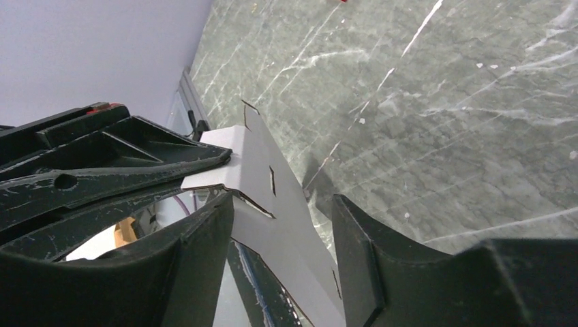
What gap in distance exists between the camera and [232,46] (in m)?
0.57

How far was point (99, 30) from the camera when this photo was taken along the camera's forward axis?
2.009 ft

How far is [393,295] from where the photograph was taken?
0.06 m

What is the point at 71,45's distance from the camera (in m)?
0.61

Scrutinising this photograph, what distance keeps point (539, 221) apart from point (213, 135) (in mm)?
240

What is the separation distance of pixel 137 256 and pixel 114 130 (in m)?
0.14

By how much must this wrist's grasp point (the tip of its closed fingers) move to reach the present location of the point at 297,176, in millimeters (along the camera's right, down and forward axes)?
(10, 1, 263)

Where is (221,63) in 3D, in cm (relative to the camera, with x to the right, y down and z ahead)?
(-14.9, -20.2, 60.6)

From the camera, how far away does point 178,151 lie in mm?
176

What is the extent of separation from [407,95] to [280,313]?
0.35 metres

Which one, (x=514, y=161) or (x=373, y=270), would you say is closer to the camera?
(x=373, y=270)

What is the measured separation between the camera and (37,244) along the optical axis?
143 millimetres

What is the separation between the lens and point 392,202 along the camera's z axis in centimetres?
29.8

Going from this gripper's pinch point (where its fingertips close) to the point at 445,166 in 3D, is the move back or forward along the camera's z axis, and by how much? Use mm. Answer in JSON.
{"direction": "forward", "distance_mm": 110}

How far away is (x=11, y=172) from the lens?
0.14 meters

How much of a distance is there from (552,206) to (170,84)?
31.30 inches

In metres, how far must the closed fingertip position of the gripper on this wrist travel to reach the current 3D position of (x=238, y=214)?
0.03

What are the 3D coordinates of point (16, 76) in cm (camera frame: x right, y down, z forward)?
(-56.6, -17.4, 59.7)

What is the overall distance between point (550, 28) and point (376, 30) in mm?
153

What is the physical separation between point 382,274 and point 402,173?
0.798 ft

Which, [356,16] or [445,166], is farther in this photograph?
[356,16]

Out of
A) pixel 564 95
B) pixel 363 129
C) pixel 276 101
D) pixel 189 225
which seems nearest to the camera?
pixel 189 225

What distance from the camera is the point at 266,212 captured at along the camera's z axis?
17.3 cm

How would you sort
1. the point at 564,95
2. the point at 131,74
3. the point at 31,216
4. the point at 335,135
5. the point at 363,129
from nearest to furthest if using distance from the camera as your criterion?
the point at 31,216, the point at 564,95, the point at 363,129, the point at 335,135, the point at 131,74

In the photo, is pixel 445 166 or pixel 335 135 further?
pixel 335 135

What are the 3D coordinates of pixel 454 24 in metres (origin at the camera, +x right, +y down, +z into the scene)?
(0.140, -0.120, 0.257)

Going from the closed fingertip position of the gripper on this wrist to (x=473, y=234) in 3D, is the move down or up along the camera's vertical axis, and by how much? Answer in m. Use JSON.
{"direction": "down", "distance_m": 0.041}
